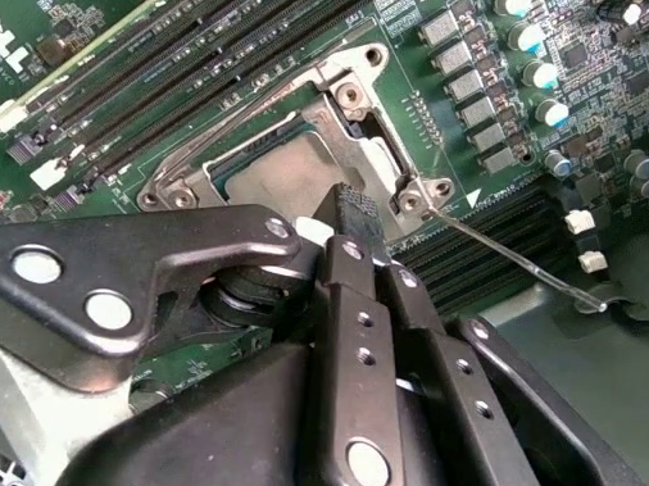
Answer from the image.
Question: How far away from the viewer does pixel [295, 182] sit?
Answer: Approximately 17.7 centimeters.

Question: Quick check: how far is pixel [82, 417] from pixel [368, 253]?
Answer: I get 7.7 centimeters.

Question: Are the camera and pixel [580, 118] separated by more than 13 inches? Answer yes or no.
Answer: no

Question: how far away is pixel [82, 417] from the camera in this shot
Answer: Approximately 6.5 centimeters.

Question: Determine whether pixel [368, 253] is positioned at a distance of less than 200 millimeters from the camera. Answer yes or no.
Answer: yes

